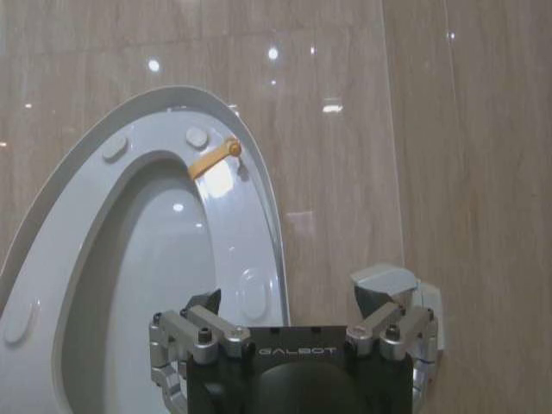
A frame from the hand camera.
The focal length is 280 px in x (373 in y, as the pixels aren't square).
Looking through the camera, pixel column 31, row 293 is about 35 centimetres away.
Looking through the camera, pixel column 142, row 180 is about 44 centimetres away.
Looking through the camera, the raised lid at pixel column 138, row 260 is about 42 centimetres away.
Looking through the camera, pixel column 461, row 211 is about 42 centimetres away.
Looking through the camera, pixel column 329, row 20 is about 66 centimetres away.
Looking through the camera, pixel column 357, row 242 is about 58 centimetres away.
